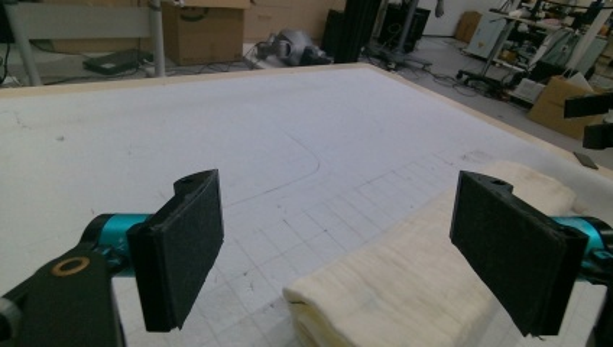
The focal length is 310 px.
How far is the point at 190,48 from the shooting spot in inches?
87.72

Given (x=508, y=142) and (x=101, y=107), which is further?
(x=508, y=142)

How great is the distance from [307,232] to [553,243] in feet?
0.562

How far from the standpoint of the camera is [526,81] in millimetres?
2937

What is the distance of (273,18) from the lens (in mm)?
2823

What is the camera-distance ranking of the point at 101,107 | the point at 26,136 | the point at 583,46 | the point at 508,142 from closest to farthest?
the point at 26,136
the point at 101,107
the point at 508,142
the point at 583,46

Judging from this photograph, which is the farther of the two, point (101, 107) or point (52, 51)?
point (52, 51)

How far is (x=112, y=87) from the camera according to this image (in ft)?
1.163

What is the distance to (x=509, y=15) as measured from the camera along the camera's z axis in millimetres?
3432

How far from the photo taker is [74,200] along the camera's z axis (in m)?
0.208

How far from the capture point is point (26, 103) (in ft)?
0.965

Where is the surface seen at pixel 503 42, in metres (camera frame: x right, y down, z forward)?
(2.296, -1.528, 3.626)

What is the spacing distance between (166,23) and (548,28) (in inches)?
143.53

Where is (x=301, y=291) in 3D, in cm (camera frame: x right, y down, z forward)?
(-0.3, 5.8, 15.6)

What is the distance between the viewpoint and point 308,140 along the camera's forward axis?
0.333m

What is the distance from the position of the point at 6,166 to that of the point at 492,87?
3.730 m

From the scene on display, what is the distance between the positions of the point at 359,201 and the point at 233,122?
0.534 ft

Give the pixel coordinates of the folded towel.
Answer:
[405,282]
